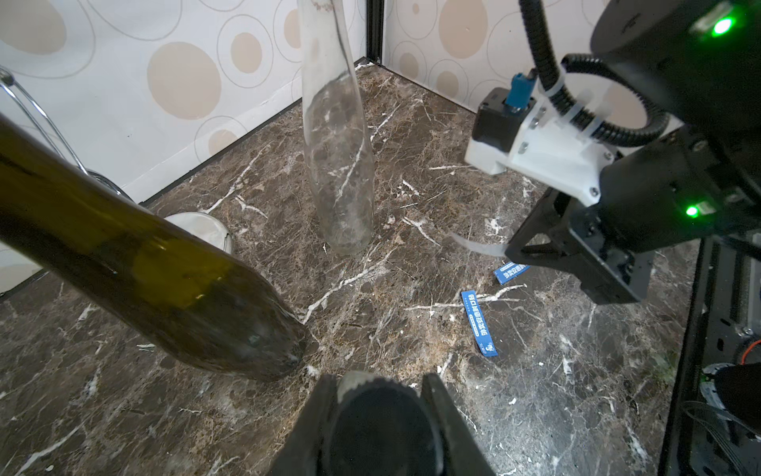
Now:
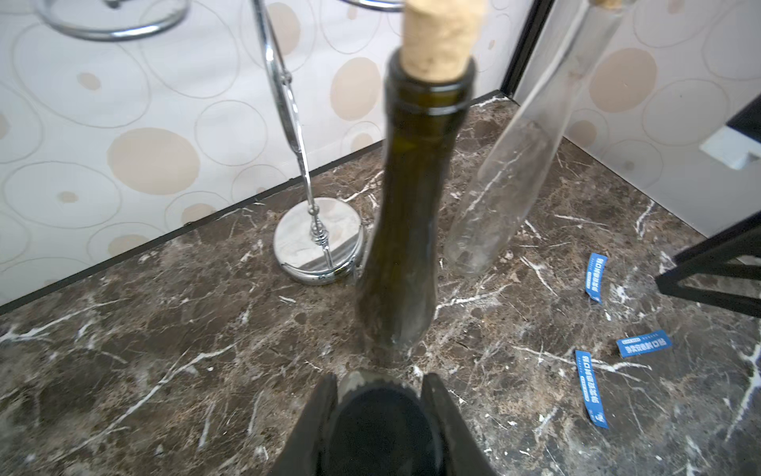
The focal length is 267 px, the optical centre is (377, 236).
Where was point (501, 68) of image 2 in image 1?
[361, 34]
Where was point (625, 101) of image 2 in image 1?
[470, 45]
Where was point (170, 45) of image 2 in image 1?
out of view
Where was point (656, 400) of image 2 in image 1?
[534, 312]
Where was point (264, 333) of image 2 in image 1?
[122, 395]
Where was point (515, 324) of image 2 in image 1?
[404, 286]
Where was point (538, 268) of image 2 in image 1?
[419, 224]
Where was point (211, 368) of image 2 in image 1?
[50, 467]
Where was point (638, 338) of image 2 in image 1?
[512, 262]
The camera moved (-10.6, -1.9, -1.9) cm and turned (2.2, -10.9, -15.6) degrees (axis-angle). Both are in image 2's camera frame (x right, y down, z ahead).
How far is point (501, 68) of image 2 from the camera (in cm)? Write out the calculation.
In image 1: (361, 34)
Lens distortion: small, but non-square pixels can throw off triangulation
Estimated depth ~ 64.5 cm
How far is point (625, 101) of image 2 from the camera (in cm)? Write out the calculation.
In image 1: (470, 45)
Lens distortion: small, but non-square pixels can throw off triangulation
Estimated depth ~ 51.6 cm
